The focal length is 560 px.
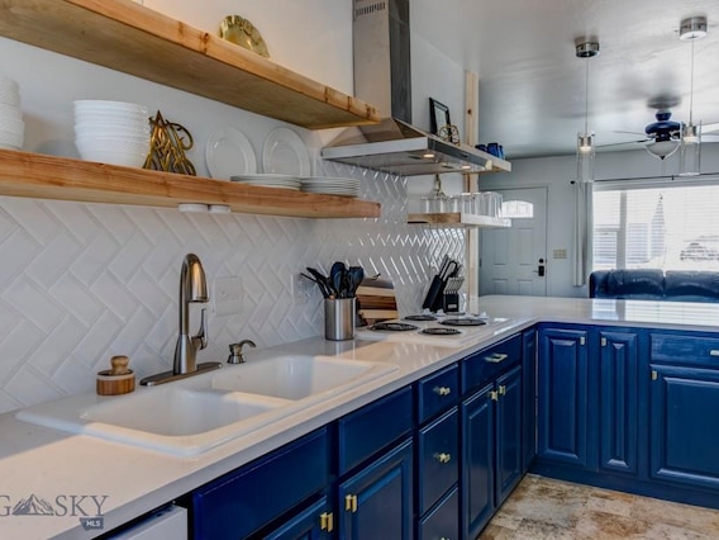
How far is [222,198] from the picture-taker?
1.47 meters

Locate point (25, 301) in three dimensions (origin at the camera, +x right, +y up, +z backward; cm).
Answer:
(-80, -7, -135)

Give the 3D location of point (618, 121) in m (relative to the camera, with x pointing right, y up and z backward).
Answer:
(2.51, 1.44, -5.45)

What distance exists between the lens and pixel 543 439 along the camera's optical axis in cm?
306

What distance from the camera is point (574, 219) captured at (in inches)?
292

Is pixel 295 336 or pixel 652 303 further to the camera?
pixel 652 303

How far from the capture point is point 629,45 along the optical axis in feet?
10.9

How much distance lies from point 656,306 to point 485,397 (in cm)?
195

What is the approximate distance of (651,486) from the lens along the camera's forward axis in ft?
9.35

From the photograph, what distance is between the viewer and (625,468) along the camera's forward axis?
9.40ft

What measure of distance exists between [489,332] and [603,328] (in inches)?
31.8

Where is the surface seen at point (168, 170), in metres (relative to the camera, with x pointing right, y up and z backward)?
(-0.56, 0.29, -1.64)

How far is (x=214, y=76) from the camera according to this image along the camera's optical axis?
1.61m

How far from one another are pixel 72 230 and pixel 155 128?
380 millimetres

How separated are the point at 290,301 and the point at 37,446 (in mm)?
1205

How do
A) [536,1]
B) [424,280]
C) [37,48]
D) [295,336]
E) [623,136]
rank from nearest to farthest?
[37,48] < [295,336] < [536,1] < [424,280] < [623,136]

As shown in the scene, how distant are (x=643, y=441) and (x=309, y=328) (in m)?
1.81

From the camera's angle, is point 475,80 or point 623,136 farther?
point 623,136

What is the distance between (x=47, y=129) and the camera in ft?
4.54

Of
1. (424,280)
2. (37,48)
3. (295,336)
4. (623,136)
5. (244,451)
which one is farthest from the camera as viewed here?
(623,136)

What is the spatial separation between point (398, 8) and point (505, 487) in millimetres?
2295

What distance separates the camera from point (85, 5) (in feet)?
3.67

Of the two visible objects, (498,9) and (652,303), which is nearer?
(498,9)
